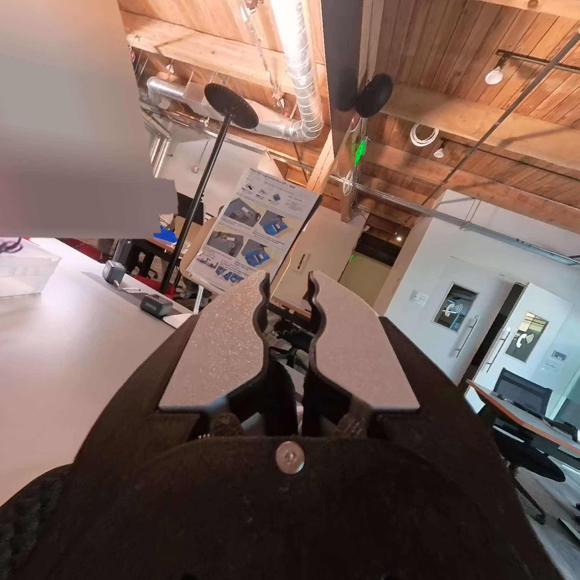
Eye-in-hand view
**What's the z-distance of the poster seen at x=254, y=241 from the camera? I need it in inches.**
Roughly 31.3 in.

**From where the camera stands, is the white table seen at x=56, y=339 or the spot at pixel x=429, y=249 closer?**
Pretty sure it's the white table seen at x=56, y=339.

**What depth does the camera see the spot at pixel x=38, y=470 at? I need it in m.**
0.275 m, roughly.

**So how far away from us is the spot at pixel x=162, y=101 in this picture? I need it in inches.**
I'd estimate 182.5 in.

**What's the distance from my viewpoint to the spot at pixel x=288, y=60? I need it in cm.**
The depth is 212.2 cm.

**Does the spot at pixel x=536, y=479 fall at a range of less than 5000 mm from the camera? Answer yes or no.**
yes

